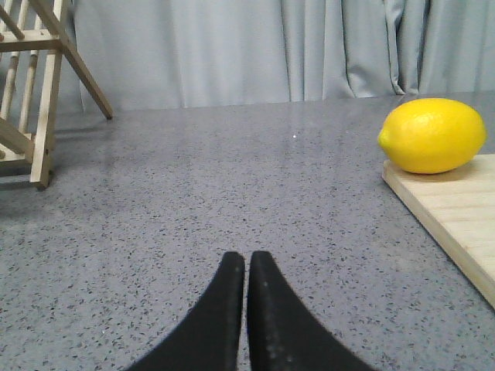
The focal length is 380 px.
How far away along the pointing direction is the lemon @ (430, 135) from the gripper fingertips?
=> approx. 20 cm
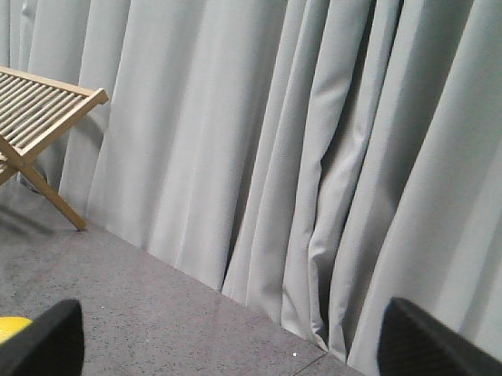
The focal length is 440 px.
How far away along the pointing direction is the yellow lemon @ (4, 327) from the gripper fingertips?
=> approx. 22 cm
